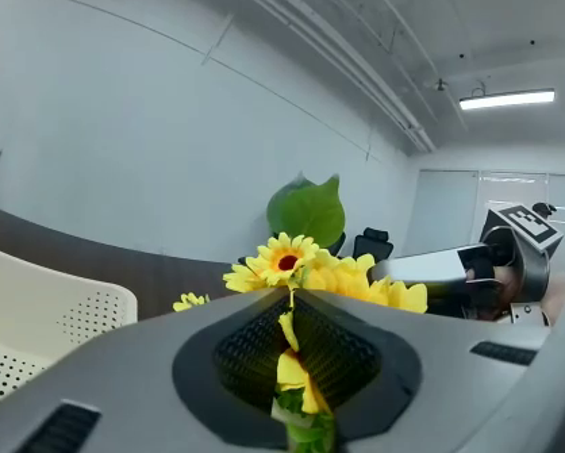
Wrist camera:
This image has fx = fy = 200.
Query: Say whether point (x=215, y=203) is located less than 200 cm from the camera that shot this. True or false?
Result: True.
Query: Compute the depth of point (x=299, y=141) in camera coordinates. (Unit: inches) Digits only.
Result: 78.6
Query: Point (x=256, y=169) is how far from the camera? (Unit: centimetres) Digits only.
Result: 183.4
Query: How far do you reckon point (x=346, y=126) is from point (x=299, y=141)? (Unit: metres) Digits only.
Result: 0.806
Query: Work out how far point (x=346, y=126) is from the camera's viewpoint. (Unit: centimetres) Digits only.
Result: 230.4
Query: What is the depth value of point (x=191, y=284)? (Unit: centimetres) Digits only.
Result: 55.2
